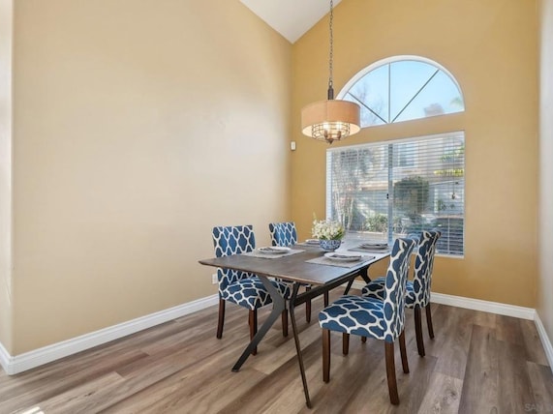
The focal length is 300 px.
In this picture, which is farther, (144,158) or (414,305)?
(144,158)

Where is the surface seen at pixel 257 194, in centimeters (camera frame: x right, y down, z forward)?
(-27, -17, 434)

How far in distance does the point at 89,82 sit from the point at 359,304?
112 inches

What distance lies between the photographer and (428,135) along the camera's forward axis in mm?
3661

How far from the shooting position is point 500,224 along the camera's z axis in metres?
3.22

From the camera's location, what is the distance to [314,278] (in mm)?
1837

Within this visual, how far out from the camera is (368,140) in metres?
4.16

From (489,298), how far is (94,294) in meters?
4.02

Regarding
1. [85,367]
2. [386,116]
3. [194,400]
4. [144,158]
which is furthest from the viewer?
[386,116]

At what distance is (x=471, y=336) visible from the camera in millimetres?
2698

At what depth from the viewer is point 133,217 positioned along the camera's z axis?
9.69 ft

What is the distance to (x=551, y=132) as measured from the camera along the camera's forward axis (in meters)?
2.34

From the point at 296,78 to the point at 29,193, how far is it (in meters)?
3.95

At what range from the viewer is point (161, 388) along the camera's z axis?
204cm

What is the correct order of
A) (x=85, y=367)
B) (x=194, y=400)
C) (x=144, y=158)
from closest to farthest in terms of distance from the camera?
(x=194, y=400) < (x=85, y=367) < (x=144, y=158)

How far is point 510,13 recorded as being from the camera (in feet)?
10.3

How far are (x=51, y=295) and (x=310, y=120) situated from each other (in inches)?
99.3

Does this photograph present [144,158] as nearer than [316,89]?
Yes

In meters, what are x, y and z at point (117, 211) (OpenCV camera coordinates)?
(-1.46, 0.04, 2.84)

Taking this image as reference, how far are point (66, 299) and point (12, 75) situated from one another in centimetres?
173

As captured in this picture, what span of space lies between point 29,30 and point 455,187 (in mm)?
4291

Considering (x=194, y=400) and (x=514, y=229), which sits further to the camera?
(x=514, y=229)

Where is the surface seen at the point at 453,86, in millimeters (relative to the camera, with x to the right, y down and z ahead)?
(2134, -1451, 3556)
